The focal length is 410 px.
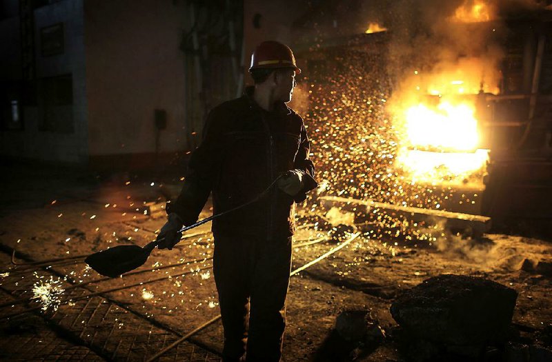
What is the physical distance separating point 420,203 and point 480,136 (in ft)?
10.3

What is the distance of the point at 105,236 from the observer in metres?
6.67

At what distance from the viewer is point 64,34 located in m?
14.0

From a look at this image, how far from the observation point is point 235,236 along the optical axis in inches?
100

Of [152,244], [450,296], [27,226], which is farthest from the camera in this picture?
[27,226]

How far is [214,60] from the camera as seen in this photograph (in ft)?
53.4

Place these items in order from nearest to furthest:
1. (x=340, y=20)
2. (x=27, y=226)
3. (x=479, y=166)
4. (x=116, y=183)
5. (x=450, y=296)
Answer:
(x=450, y=296), (x=27, y=226), (x=479, y=166), (x=116, y=183), (x=340, y=20)

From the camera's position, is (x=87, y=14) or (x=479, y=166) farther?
(x=87, y=14)

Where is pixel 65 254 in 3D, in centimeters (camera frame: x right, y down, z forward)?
(-290, 102, 573)

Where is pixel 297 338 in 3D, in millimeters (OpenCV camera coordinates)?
(180, 1355, 3559)

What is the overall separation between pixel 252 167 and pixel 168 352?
5.85ft

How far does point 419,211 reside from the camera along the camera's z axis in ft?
23.1

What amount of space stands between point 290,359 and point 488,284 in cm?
174

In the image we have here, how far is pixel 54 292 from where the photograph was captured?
14.6 feet

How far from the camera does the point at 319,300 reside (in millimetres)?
4340

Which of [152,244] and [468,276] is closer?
[152,244]

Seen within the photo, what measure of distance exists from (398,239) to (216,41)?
12191mm

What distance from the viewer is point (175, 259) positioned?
5.59m

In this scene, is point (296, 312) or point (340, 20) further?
point (340, 20)

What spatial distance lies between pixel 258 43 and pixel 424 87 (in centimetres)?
816

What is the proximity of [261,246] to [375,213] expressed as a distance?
5.30 metres

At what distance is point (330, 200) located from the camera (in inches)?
317

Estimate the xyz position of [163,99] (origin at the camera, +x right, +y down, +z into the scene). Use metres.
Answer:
(-4.14, -2.98, 15.21)
